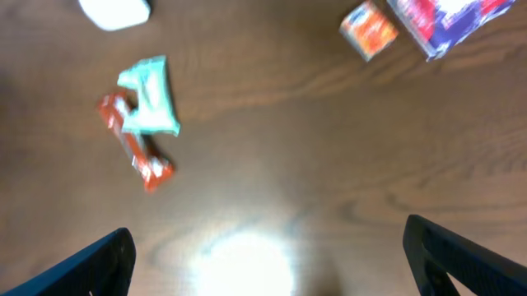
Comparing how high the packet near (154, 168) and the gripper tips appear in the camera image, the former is higher.
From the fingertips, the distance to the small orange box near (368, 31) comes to 0.420m.
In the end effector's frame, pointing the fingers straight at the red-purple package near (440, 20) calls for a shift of 0.254m to the right and 0.078m up.
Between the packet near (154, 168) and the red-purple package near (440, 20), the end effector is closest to the packet.
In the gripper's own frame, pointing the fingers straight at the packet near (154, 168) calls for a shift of 0.171m to the left and 0.134m down.
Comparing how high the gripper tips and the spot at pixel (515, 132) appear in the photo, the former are lower.
